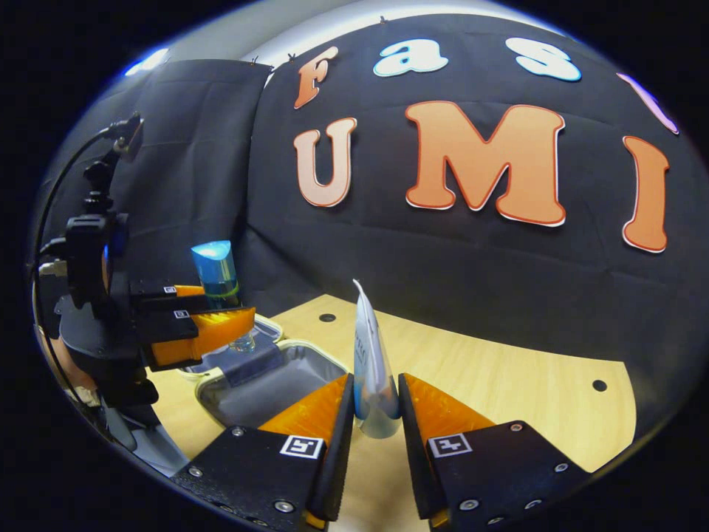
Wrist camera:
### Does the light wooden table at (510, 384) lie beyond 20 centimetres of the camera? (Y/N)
Y

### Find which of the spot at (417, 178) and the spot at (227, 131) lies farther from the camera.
The spot at (227, 131)

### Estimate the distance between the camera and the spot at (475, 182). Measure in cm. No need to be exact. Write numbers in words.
Forty-one centimetres

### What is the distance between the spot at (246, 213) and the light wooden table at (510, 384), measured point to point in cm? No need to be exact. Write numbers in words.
One hundred twelve centimetres

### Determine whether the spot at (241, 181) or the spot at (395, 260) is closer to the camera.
The spot at (395, 260)

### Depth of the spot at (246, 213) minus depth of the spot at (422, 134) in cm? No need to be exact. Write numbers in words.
Forty-eight centimetres

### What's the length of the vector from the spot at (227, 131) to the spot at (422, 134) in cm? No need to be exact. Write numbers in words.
Eighty-one centimetres

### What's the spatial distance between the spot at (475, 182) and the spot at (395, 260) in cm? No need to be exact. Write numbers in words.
Thirty centimetres

